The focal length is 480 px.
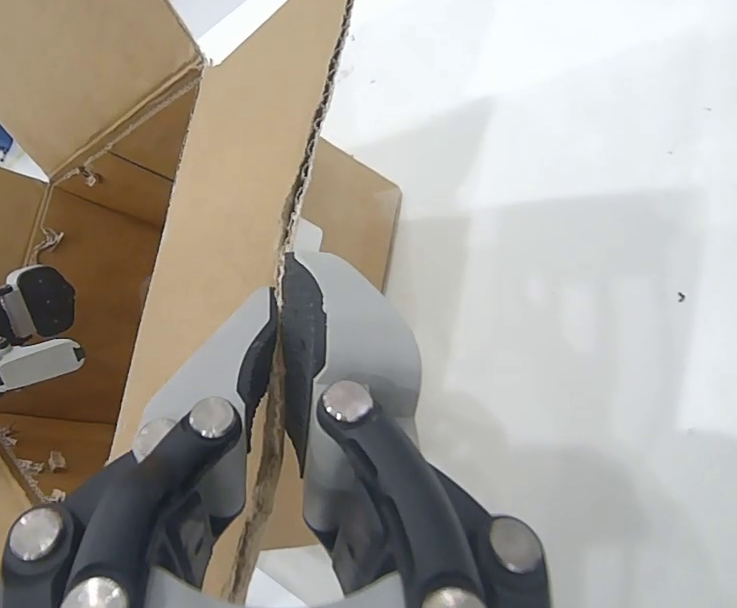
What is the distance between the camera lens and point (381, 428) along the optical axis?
0.082 metres

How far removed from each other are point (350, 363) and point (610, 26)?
26.6cm

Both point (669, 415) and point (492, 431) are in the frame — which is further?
point (492, 431)

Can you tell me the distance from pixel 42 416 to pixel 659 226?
1.464 ft

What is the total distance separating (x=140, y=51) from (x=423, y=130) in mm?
188

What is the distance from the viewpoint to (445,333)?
0.288 m

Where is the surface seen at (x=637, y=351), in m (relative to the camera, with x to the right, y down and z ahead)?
(0.114, 0.021, 0.223)

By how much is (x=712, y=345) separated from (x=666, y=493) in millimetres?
61

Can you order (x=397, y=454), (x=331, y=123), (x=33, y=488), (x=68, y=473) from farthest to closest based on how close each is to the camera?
(x=331, y=123)
(x=68, y=473)
(x=33, y=488)
(x=397, y=454)

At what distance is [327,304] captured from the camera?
10.3cm

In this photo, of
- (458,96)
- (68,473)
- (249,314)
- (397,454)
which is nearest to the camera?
(397,454)

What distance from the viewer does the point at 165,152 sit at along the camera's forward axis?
0.329 meters

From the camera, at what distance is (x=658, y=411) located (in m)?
0.213

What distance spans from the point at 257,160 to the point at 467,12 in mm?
251

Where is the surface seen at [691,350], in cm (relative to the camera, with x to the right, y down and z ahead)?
(12.8, 1.9, 21.0)

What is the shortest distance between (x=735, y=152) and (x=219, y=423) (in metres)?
0.239

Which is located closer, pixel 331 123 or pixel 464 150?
pixel 464 150

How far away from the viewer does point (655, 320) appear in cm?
22.2

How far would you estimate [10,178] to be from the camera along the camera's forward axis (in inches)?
14.28

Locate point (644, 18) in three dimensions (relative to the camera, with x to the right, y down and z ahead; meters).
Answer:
(0.139, -0.144, 0.253)

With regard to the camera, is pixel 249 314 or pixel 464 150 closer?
pixel 249 314

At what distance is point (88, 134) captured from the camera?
0.320 m

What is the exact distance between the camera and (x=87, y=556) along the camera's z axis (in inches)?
2.27
